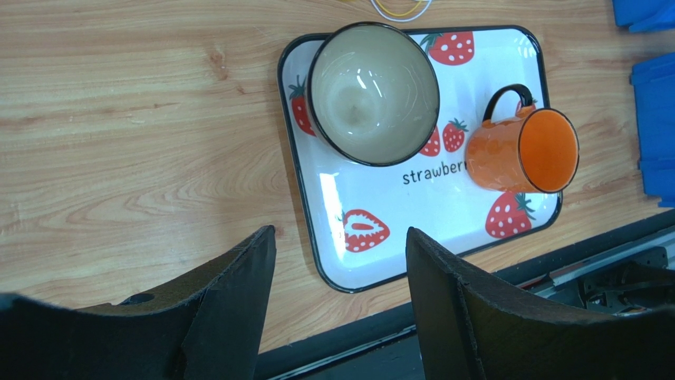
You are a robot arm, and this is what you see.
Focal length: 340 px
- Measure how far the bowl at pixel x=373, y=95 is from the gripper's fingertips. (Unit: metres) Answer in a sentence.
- Right now, the bowl at pixel x=373, y=95 is 0.247 metres from the gripper tips.
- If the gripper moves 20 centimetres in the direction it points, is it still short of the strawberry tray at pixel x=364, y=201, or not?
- No.
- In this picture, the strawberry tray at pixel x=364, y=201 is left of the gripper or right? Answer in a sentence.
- In this image, the strawberry tray at pixel x=364, y=201 sits on the gripper's right.
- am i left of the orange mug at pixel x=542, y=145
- Yes.
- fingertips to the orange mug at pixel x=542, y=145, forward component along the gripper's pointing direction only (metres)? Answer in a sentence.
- The fingertips would draw even with the orange mug at pixel x=542, y=145 after a forward move of 0.208 metres.
